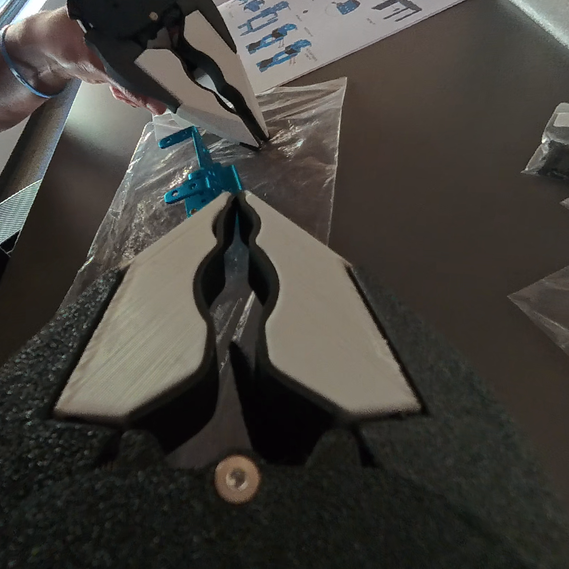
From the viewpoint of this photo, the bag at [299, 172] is 25.5 cm away.
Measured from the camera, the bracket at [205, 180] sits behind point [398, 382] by 13.6 cm.
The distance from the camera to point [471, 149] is 23.0 cm.
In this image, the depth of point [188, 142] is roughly 30.2 cm.
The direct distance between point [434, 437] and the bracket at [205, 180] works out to 17.9 cm.
